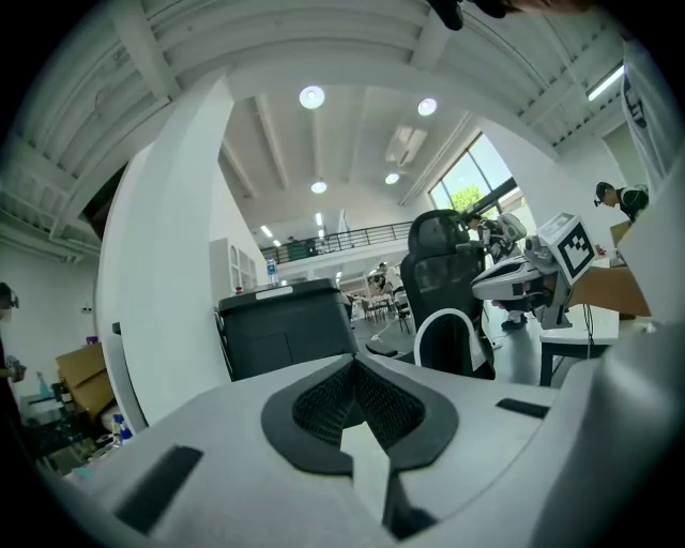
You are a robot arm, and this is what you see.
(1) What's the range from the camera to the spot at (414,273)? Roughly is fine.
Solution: 0.5 m
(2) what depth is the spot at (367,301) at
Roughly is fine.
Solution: 5.0 m
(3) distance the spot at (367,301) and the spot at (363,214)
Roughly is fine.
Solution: 3.5 m
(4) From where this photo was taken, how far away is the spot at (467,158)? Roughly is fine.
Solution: 4.1 m
